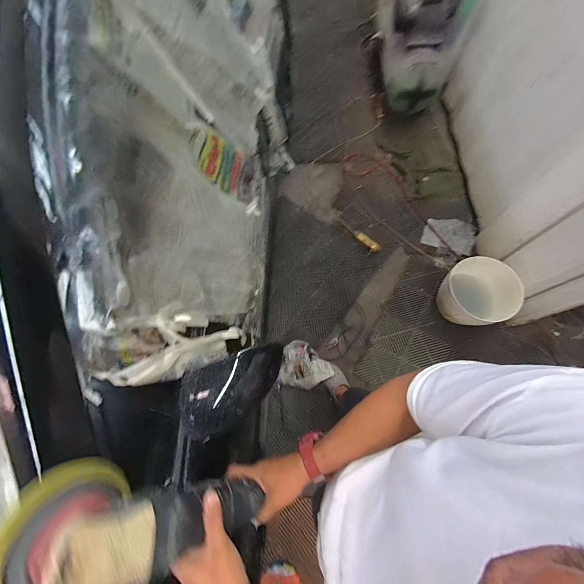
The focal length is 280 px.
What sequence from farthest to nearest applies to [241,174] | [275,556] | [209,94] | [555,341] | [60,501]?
[555,341], [275,556], [241,174], [209,94], [60,501]

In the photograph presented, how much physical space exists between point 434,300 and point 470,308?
0.611ft

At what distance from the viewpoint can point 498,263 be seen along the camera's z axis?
131.1 centimetres

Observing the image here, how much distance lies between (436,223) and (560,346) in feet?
2.989

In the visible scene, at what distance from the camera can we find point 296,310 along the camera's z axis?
1.605 meters

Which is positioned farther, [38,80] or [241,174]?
[241,174]

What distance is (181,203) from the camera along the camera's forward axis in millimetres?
574

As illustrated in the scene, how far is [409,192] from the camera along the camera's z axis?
5.984 feet

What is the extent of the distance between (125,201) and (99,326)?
8.36 inches

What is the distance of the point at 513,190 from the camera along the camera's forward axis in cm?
147.9

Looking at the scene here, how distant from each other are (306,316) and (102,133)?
129.0 centimetres

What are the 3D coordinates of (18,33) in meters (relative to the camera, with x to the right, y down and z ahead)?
(-0.357, -0.337, 0.365)

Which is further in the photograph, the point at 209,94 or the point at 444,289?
the point at 444,289

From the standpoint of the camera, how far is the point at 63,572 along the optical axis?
0.261 m

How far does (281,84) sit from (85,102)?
1729 millimetres

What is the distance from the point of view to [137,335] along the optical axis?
1.500 ft

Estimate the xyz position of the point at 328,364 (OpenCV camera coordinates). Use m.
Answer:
(0.192, 0.381, 1.469)

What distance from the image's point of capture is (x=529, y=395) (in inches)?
8.64

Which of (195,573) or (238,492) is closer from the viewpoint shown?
(195,573)

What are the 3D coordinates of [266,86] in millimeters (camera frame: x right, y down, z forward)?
(-87, -688, 940)

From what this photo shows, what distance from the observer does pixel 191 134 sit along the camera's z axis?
61.7cm

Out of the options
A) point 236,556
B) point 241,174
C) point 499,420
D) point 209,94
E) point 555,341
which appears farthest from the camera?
point 555,341

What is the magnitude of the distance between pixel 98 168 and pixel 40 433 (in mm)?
377
